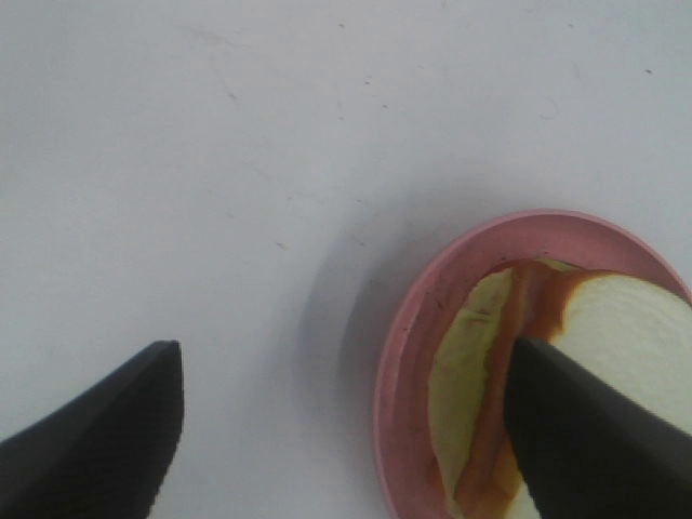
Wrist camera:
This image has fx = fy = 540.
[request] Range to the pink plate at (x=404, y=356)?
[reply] 27.6cm
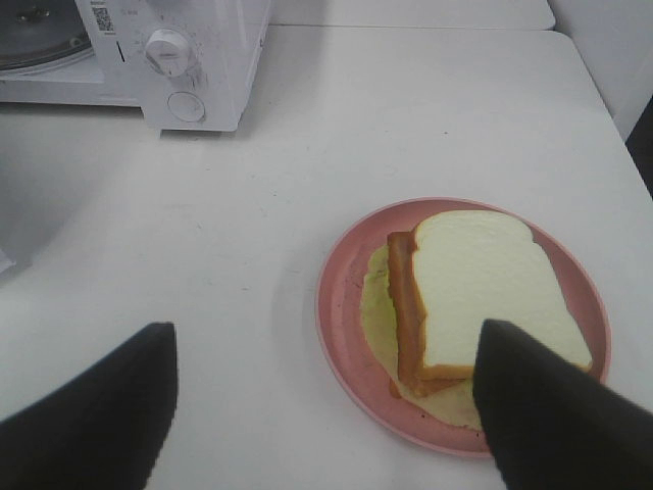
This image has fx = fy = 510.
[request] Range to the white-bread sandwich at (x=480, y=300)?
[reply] 33.9cm
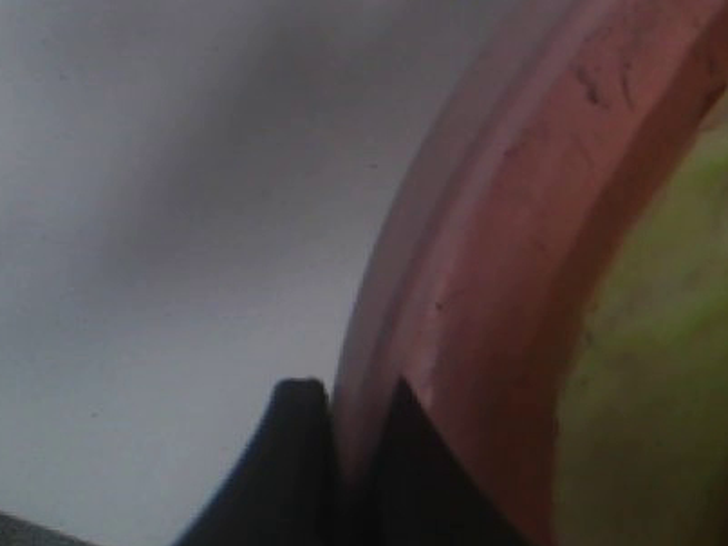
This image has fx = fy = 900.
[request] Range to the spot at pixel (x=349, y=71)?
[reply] 21.2cm
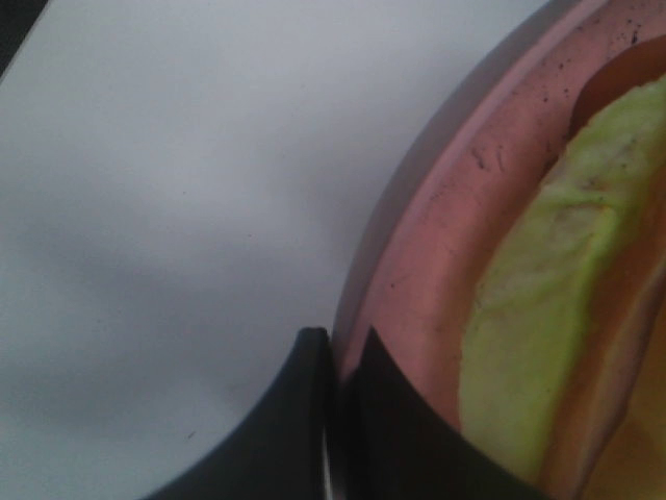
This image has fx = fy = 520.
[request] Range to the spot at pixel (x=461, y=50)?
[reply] 23.0cm
